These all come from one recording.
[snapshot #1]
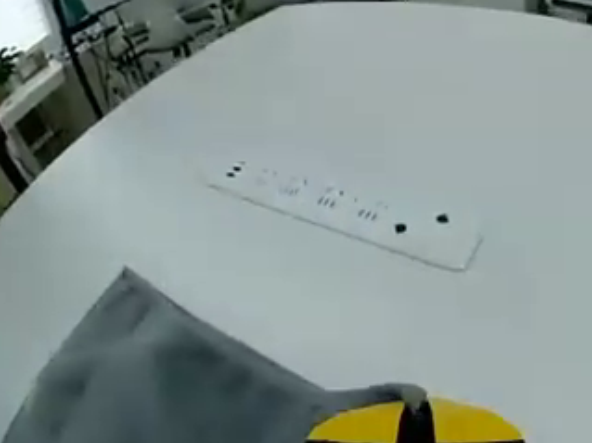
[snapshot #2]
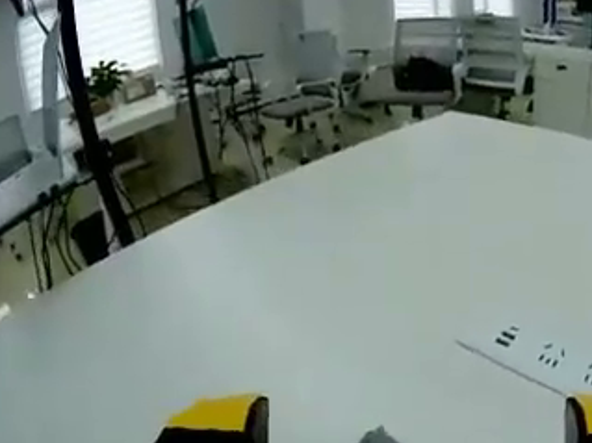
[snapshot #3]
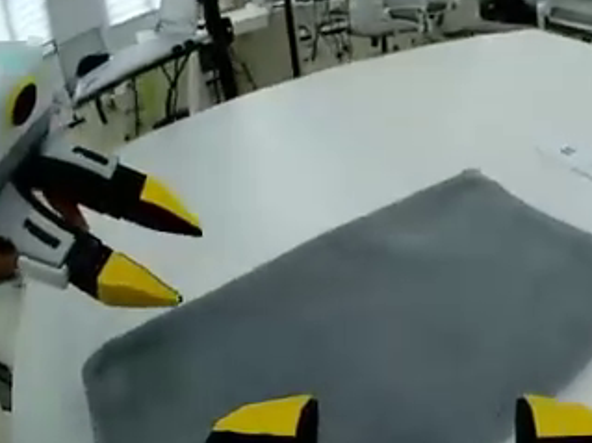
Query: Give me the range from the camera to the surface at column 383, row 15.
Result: 2876 mm
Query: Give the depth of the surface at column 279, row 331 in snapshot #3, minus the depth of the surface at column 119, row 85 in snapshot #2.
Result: -2306 mm
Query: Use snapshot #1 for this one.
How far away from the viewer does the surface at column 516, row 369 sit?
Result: 198 mm
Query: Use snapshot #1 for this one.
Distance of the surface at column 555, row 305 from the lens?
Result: 215 mm
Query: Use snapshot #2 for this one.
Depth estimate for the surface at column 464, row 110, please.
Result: 2556 mm
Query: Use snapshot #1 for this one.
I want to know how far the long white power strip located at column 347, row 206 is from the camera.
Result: 342 mm
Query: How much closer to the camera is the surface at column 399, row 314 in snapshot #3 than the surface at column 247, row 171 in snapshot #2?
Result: 2780 mm
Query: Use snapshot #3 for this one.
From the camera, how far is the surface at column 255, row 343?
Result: 250 mm
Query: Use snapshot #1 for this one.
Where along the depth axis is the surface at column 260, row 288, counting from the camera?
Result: 307 mm
